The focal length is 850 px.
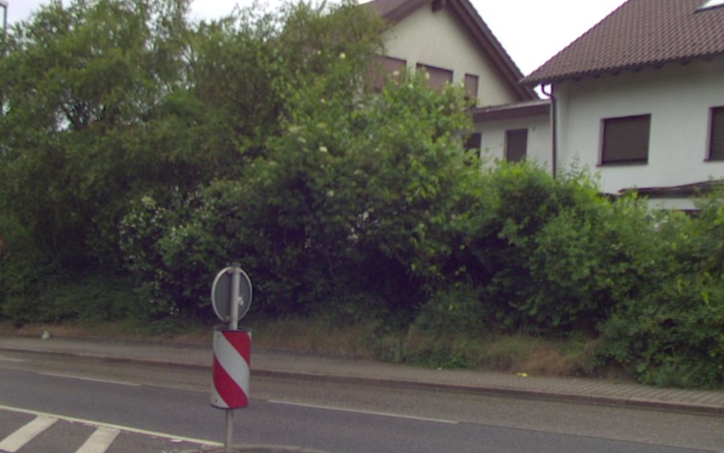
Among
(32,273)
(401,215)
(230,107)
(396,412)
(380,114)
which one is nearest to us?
(396,412)

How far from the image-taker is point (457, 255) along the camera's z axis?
17.0m

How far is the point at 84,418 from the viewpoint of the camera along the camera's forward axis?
33.5 feet

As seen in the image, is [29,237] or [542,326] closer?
[542,326]

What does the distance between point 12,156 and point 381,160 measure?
12.0 m

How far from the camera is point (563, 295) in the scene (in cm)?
1524

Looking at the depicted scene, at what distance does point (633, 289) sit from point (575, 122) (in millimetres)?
12376

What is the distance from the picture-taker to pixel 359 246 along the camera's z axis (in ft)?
59.9

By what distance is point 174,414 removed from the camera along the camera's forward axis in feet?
35.2

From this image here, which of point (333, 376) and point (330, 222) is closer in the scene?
point (333, 376)

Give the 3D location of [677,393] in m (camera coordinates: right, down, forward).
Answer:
(4.64, 2.41, 12.92)

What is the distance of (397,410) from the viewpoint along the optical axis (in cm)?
1151

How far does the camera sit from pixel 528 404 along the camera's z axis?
12719mm

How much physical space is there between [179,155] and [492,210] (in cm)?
775

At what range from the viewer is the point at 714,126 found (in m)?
23.0

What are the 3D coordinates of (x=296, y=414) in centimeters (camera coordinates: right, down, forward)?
(-84, 232, 1067)

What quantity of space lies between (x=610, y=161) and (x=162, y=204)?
13028mm

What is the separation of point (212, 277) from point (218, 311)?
0.90 m

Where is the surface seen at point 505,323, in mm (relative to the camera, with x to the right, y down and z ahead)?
(2782, 1847, 16865)

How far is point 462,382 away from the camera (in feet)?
47.1

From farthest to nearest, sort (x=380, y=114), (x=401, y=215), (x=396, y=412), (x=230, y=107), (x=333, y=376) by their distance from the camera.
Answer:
(x=230, y=107)
(x=380, y=114)
(x=401, y=215)
(x=333, y=376)
(x=396, y=412)

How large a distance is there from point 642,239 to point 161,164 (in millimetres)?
11987

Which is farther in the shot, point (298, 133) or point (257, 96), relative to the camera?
point (257, 96)
